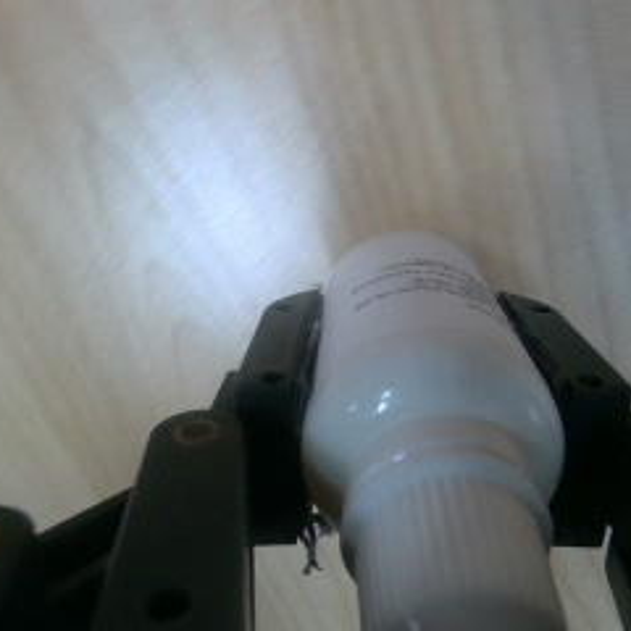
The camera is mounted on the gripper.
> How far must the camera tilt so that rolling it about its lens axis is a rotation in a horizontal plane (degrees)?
22 degrees
